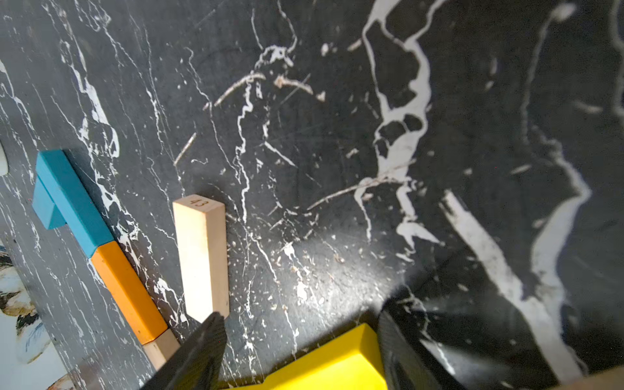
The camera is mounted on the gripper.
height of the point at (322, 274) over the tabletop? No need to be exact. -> 0 centimeters
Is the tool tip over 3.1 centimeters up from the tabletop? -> No
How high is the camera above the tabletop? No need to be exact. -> 8 centimeters
